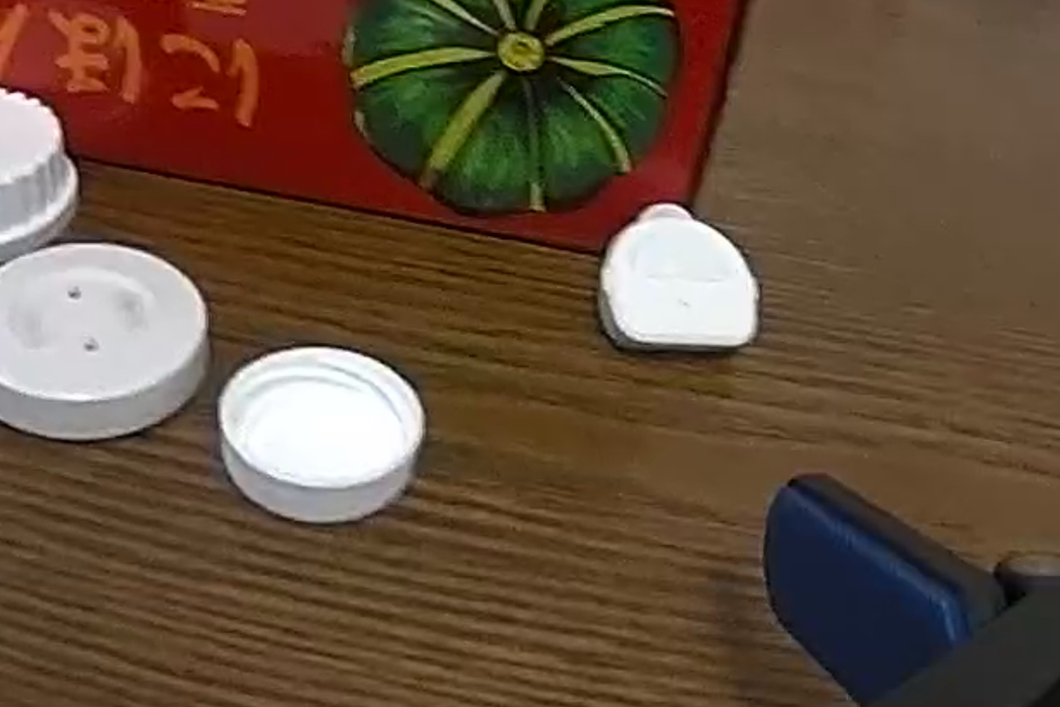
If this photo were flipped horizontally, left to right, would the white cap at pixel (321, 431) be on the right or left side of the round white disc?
left
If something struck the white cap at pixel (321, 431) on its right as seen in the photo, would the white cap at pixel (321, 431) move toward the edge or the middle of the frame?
the edge
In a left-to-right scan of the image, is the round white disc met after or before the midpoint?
before
